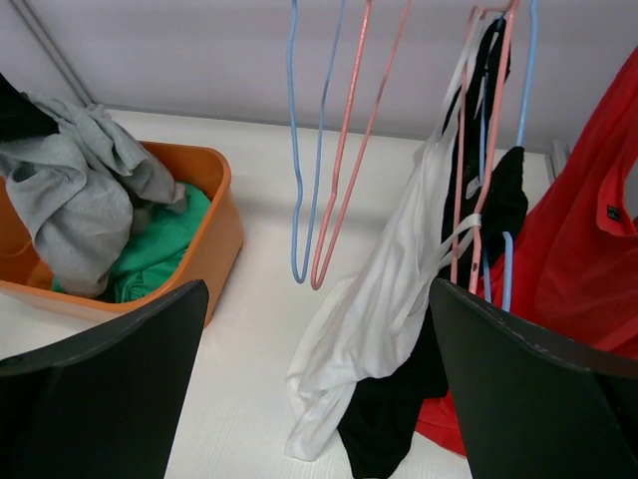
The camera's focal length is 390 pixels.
How far in the gripper's pointing direction does the small black label lie beyond the fingertips?
Answer:
19 centimetres
please estimate depth for the red garment near (574, 281)
Answer:
42 centimetres
How far apart sideways are the gripper tips and the small black label, and in what direction?
Answer:
30 centimetres right
Looking at the image, how far left or right of the fingertips is the red garment near (574, 281)?
Answer:
28 centimetres right
